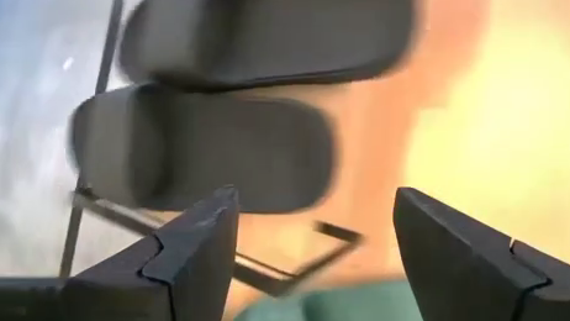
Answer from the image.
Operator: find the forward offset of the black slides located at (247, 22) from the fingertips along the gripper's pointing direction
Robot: 179 mm.
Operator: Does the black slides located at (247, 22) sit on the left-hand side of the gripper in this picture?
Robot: Yes.
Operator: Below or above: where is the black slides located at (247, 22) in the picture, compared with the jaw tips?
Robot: Above.
